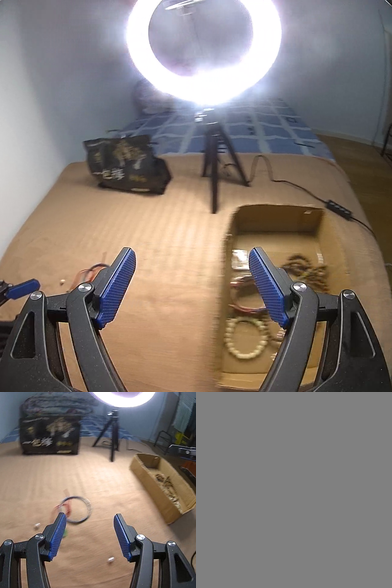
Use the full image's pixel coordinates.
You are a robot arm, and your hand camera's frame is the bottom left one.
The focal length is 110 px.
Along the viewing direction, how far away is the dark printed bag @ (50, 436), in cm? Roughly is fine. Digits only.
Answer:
33
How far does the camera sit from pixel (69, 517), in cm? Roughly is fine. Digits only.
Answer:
22
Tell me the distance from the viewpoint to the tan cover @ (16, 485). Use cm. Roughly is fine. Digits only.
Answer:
24
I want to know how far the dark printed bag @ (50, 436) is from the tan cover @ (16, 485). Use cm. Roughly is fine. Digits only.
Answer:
21
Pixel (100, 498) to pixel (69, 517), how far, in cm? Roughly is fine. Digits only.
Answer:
9
